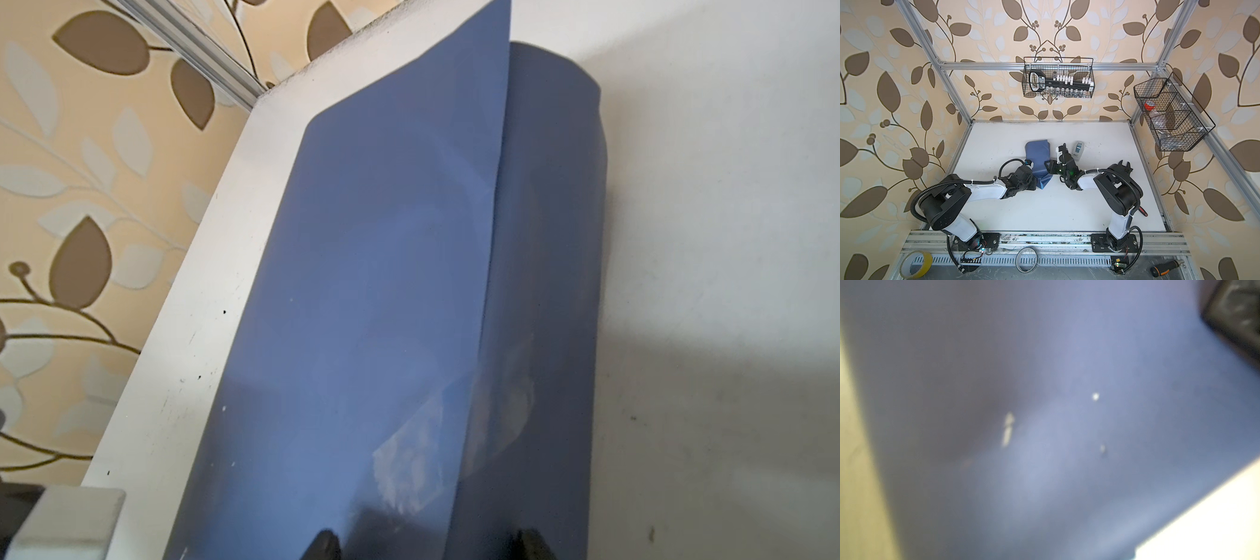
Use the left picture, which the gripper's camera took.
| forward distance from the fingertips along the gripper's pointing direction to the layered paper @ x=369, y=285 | 6.2 cm. |
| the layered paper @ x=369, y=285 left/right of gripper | Left. |
